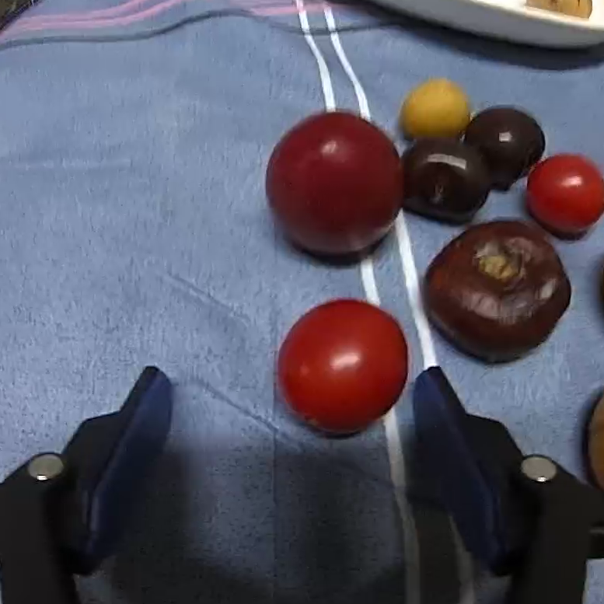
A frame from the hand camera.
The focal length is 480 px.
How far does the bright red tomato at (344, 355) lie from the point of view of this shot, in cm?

10.1 centimeters

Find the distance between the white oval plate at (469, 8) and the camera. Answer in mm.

190 millimeters

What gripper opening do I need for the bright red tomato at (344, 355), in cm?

3.0 centimeters

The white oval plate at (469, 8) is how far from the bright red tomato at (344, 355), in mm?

177 millimeters

